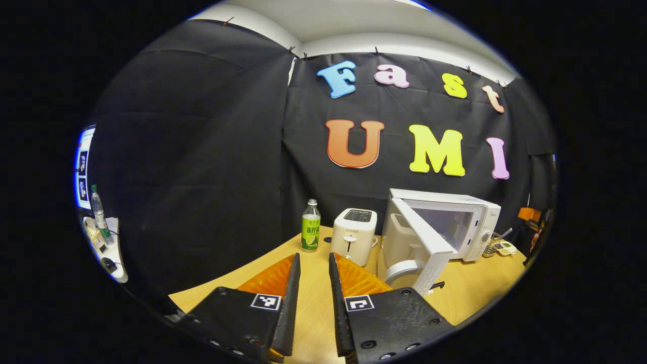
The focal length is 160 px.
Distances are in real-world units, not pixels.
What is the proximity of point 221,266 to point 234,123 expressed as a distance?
30.73 inches

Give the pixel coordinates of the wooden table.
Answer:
(470, 290)

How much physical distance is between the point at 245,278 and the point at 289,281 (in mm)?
331

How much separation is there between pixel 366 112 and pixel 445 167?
532 mm

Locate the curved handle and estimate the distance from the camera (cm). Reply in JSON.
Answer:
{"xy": [402, 270], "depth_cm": 14.3}

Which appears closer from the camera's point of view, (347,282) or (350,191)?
(347,282)

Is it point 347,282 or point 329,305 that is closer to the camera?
point 347,282

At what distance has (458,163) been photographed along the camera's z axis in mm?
616

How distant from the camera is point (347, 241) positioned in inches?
16.11

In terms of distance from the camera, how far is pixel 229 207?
63.6 centimetres

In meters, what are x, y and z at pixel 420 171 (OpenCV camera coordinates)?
(0.494, -0.077, 0.700)

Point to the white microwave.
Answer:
(472, 222)

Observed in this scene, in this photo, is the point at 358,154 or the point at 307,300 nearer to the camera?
the point at 307,300

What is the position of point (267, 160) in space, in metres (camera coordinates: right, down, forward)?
(-0.270, -0.144, 0.772)

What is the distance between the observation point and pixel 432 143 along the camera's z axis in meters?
0.669

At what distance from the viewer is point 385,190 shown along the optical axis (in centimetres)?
74.9

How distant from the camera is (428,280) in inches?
4.39

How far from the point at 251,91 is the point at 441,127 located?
1013 mm

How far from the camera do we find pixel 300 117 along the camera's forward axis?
844 millimetres

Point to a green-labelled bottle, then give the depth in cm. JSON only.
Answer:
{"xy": [310, 231], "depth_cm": 49.2}

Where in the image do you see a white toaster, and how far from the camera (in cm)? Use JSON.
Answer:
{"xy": [354, 235], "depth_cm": 40.5}

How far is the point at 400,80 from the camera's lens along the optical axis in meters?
0.689
